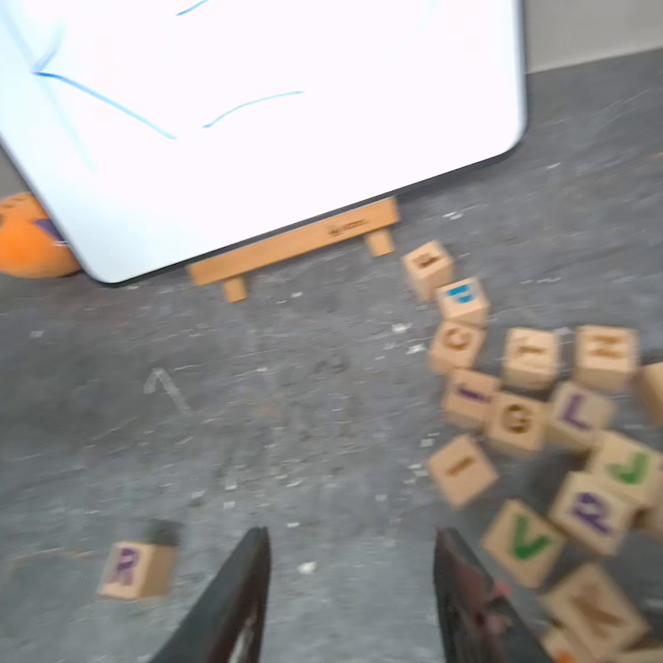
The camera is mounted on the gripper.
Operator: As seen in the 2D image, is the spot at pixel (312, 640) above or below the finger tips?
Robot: Below
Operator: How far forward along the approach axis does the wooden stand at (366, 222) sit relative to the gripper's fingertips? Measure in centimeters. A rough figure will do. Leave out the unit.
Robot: 26
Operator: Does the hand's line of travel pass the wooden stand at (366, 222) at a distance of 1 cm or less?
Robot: Nope
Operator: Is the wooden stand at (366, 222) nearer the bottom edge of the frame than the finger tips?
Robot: Nope
